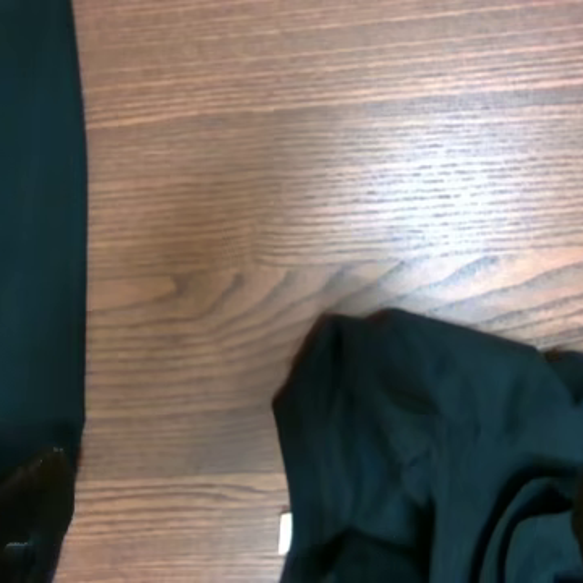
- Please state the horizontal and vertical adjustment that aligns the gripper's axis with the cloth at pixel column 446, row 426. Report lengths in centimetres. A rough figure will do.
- Right 7 cm, then down 14 cm.
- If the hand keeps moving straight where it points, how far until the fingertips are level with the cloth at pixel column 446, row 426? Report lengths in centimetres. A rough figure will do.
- 18 cm.
